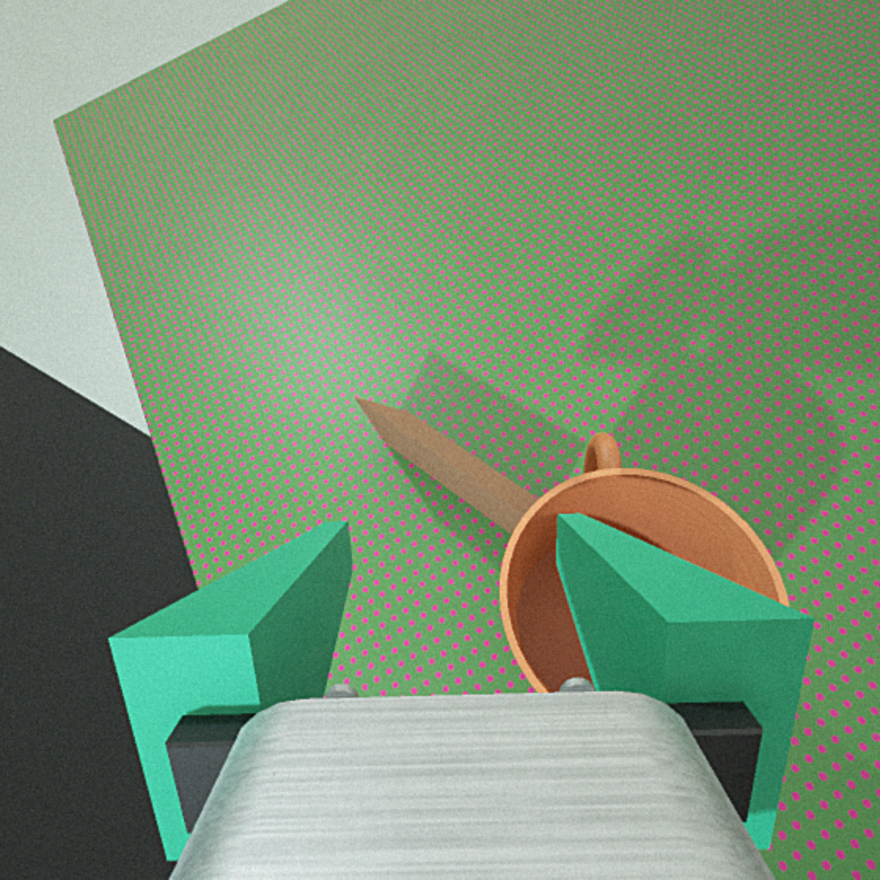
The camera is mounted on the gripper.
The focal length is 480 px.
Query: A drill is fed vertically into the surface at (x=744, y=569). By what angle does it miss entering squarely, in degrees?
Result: 90°.
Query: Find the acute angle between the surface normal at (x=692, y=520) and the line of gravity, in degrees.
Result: 90°.
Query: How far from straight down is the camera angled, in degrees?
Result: 27°.
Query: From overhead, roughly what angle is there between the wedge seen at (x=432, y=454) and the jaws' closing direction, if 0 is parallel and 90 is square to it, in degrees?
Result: 41°.
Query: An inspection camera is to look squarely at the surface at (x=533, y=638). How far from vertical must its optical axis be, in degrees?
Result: 0°.
